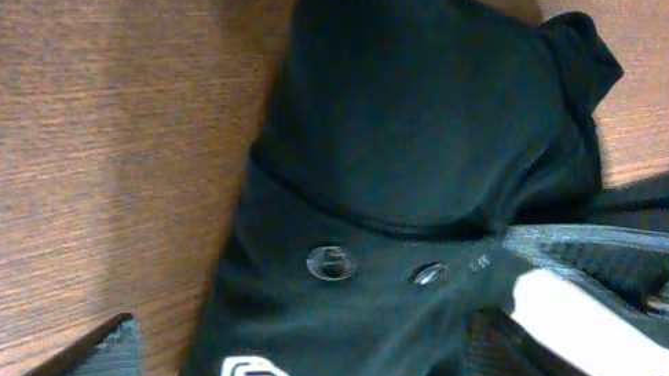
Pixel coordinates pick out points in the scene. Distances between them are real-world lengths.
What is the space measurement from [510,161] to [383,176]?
0.199 ft

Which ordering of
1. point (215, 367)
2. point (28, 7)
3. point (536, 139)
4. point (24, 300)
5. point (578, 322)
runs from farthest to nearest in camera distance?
point (578, 322) > point (536, 139) > point (215, 367) > point (24, 300) > point (28, 7)

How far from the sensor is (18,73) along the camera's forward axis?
121 millimetres

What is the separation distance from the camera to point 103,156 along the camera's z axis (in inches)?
5.57

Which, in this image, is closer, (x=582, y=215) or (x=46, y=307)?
(x=46, y=307)

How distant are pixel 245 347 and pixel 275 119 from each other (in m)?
0.084

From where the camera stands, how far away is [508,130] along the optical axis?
0.177m

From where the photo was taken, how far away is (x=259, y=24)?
0.501 ft

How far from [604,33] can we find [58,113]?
0.280 meters

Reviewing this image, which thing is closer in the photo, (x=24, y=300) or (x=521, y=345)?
(x=521, y=345)

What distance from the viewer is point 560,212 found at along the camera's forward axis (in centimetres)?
19.6

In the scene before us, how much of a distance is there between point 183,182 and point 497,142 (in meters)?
0.119

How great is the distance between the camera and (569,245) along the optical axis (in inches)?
7.68

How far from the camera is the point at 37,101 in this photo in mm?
126

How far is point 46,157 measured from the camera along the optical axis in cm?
13.3

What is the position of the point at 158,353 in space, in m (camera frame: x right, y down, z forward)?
(-0.073, 0.068, 0.182)

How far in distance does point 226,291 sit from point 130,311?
39mm

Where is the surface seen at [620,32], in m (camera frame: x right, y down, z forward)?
(0.168, -0.092, 0.268)

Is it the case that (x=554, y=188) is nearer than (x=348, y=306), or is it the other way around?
(x=348, y=306)

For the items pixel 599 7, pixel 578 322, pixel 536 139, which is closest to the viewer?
pixel 536 139

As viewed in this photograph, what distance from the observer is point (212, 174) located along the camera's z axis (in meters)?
0.165

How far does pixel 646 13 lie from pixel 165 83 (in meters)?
0.285

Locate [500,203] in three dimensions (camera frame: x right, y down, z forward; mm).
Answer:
(68, 6, 187)
